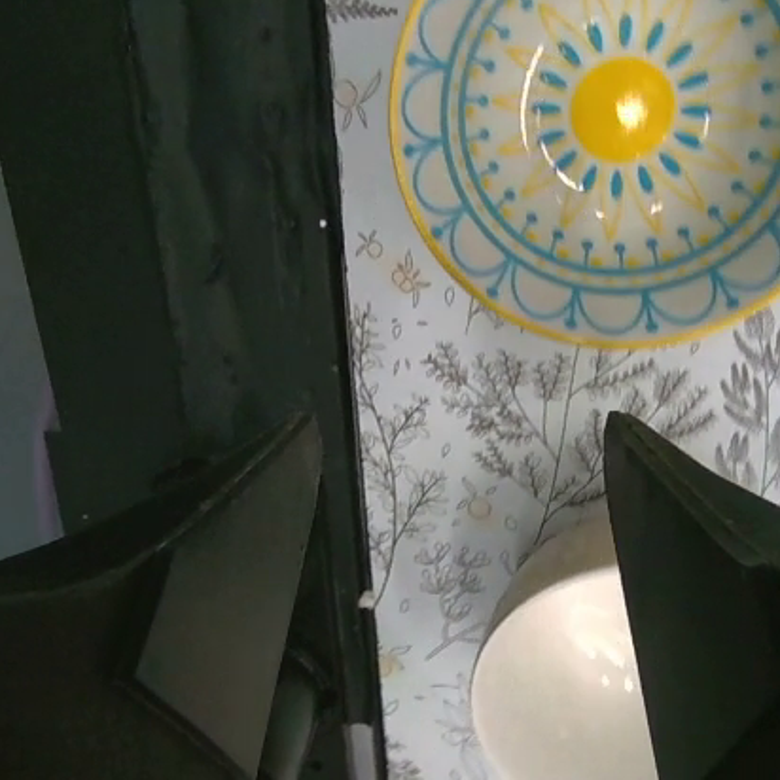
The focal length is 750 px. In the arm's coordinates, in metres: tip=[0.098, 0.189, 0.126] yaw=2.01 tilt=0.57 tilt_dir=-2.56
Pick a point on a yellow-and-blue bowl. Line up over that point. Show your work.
Yellow-and-blue bowl: at (640, 108)
Where the gripper would land: (494, 286)
Error right in the picture ≈ 0.045 m
Error up in the picture ≈ 0.060 m
Picture right, in the arm's axes = (cos(yaw), sin(yaw)) = (cos(2.01), sin(2.01)) = (-0.425, 0.905)
Picture up, in the arm's axes = (-sin(yaw), cos(yaw)) = (-0.905, -0.425)
Move = error right × picture right + error up × picture up = 0.045 × (-0.425, 0.905) + 0.060 × (-0.905, -0.425) = (-0.073, 0.015) m
Target = tip + move = (0.098, 0.189) + (-0.073, 0.015) = (0.025, 0.204) m
Distance to move = √((-0.073)² + 0.015²) = 0.075 m
Lined up to begin with (within 0.02 m)? 0.075 ≥ 0.02, so no
